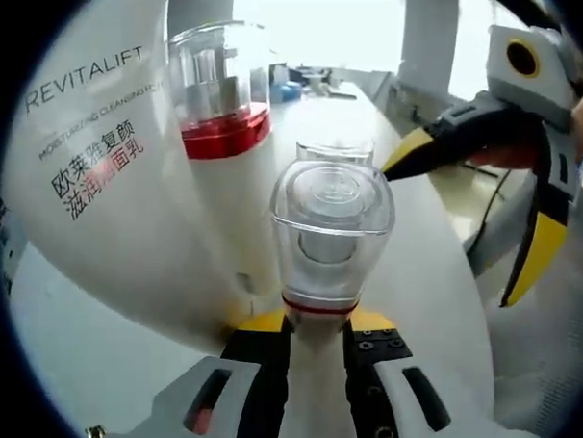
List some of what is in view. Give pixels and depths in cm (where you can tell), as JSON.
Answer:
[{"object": "small bottle", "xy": [332, 228]}, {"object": "white Revitalift tube", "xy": [97, 160]}, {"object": "tall pump bottle", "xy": [223, 112], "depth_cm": 6.2}]

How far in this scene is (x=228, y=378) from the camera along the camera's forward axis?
0.168ft

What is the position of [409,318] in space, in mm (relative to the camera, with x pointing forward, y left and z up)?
(127, -91, -78)

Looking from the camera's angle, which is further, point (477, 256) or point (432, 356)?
point (477, 256)

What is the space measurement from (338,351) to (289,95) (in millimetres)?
759

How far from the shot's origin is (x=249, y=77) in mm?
65

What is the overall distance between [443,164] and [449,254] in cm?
11.2

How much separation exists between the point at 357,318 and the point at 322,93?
86.9cm

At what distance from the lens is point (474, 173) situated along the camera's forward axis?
1.553 m

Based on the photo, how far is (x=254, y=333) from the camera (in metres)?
0.084

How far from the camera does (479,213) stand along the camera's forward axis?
1.102m

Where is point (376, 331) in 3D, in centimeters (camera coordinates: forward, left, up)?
(7.5, -3.7, -5.0)

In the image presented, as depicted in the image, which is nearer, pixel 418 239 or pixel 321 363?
pixel 321 363

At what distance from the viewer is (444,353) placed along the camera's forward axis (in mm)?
98

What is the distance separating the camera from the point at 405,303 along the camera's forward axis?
0.136 metres

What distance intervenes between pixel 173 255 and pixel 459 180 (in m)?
2.157

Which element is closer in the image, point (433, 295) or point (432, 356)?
point (432, 356)

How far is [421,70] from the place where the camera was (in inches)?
49.40
